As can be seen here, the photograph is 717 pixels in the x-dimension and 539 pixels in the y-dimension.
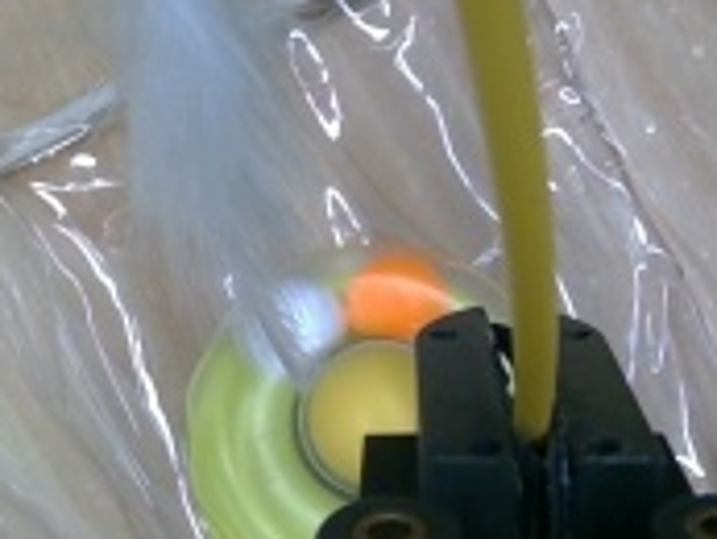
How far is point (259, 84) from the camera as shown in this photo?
12.31 inches

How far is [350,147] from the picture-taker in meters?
0.31

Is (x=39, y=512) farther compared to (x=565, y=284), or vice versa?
(x=565, y=284)

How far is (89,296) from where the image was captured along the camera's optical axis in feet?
0.98

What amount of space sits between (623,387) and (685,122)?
0.849ft

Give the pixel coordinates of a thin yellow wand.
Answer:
(486,72)

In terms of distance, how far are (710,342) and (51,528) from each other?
0.23 meters

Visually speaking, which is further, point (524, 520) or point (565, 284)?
point (565, 284)

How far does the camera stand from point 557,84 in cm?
32.1

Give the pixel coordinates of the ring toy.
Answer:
[246, 445]

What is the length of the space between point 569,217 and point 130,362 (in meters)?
0.16

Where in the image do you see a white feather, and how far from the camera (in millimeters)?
(176, 51), 312 millimeters

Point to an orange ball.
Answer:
(395, 304)

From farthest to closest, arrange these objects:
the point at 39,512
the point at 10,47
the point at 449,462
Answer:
the point at 10,47 → the point at 39,512 → the point at 449,462

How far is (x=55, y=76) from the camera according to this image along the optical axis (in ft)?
1.01

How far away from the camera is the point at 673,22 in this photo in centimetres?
32.8

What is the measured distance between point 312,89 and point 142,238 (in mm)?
76

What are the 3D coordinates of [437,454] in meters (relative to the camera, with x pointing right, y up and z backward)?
(0.007, -0.017, -0.080)

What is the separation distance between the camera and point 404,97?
31.5 cm

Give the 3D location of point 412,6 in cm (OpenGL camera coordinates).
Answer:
(2.0, 9.2, -32.0)

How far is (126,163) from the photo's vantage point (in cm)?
30.7
